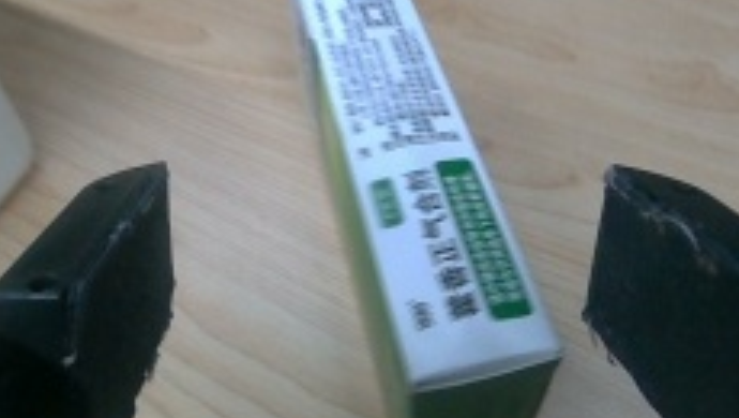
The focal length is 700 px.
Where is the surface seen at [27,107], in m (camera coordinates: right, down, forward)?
(-0.144, -0.043, 0.282)

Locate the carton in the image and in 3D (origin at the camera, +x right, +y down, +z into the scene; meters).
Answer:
[412, 217], at (0.008, 0.001, 0.137)

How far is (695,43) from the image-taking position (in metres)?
0.29

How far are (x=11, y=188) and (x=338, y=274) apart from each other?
128 millimetres

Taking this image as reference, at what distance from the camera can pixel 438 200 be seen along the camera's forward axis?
13.9cm

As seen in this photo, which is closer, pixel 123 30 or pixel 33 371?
pixel 33 371

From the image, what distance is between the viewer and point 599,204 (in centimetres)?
25.1

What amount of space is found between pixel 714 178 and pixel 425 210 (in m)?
0.16

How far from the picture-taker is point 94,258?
0.07 metres

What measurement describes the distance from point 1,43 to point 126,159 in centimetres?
10.1

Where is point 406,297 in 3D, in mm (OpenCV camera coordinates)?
(6, 16, 129)

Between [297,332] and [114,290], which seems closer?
[114,290]

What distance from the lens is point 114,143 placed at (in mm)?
271

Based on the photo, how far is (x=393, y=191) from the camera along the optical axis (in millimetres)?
141

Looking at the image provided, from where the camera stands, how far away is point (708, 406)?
81 millimetres

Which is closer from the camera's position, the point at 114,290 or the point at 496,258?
the point at 114,290

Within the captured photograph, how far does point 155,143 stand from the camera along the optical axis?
0.888ft

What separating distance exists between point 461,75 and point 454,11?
0.04 m
